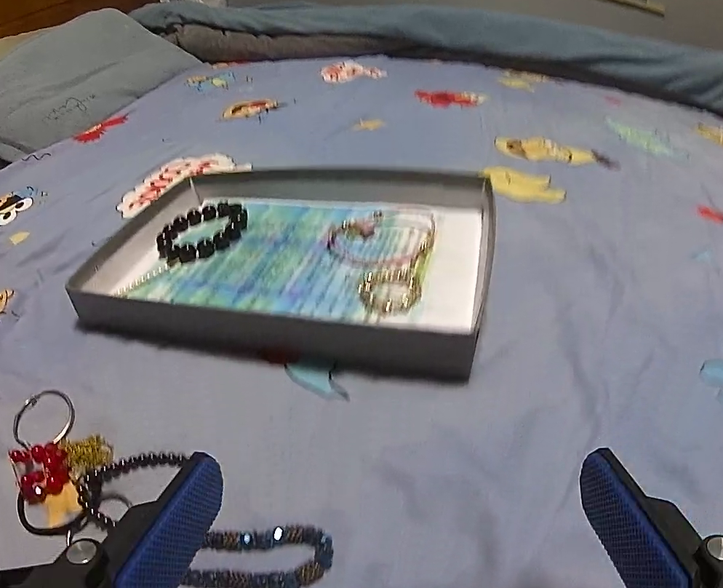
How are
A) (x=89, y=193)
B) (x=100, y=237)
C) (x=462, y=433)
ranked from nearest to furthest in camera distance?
(x=462, y=433), (x=100, y=237), (x=89, y=193)

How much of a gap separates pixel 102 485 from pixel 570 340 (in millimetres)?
274

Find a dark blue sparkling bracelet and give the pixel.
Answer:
[275,559]

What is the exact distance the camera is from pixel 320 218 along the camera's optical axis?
38.3 cm

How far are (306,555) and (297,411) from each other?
0.079 meters

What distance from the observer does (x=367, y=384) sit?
0.230 m

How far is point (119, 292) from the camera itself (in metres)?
0.325

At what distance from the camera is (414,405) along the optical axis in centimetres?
21.6

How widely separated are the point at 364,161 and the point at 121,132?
0.487 meters

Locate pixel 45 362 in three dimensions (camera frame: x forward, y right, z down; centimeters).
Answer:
(26.4, -23.2, 4.3)

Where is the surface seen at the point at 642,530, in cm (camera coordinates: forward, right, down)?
(6.7, 5.6, 4.6)

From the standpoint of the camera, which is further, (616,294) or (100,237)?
(100,237)

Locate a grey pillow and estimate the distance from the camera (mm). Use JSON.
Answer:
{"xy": [60, 82], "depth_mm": 767}

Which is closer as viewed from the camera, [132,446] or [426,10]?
[132,446]

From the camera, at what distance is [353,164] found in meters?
0.484

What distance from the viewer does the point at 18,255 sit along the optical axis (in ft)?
1.287

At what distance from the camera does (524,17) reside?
3.197 ft

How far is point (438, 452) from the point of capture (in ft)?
0.626

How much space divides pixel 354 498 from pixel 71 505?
152mm
